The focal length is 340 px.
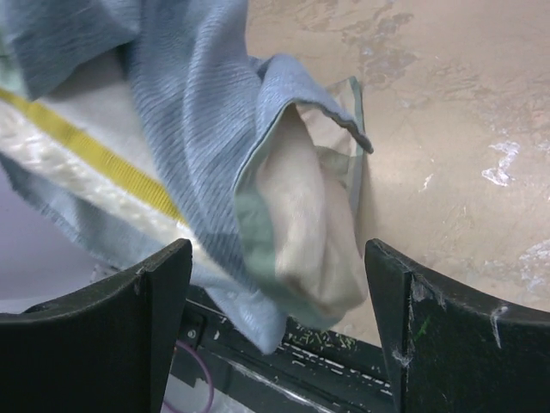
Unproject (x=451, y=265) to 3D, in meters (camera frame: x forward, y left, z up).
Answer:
(0.425, -0.216, -0.069)

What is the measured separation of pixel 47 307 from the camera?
0.251 ft

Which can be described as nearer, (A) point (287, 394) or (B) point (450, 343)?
(B) point (450, 343)

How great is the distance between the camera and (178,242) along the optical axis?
140 millimetres

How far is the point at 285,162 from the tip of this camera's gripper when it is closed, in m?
0.038

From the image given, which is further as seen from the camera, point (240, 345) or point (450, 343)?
point (240, 345)

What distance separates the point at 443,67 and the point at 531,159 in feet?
0.620

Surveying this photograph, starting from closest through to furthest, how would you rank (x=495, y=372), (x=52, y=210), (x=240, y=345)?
(x=495, y=372), (x=52, y=210), (x=240, y=345)

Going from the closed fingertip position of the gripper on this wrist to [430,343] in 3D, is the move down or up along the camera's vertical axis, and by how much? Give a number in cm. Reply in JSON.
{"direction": "down", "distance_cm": 1.9}

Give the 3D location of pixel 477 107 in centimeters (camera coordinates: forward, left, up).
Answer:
(46.1, -27.1, 14.2)

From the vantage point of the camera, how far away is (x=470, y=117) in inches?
18.21

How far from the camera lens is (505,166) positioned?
16.63 inches

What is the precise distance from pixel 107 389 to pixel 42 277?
2.669ft

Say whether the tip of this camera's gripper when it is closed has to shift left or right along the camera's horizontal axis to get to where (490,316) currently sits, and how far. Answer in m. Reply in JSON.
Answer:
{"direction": "right", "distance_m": 0.043}

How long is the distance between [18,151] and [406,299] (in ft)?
0.677

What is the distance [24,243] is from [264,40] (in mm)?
666

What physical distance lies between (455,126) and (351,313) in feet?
0.984

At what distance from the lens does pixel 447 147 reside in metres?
0.467

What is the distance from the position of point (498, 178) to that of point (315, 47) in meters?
0.412

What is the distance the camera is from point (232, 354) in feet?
1.813

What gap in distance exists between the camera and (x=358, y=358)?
1.492 ft

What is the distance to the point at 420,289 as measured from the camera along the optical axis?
0.304 feet

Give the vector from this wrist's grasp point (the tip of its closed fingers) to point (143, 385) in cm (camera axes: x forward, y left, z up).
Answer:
(-5.1, 3.9, -3.6)

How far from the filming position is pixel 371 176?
0.514 m

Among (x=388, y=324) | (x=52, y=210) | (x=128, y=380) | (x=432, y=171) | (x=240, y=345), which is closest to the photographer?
(x=128, y=380)

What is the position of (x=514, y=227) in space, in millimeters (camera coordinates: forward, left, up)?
(400, -280, -20)
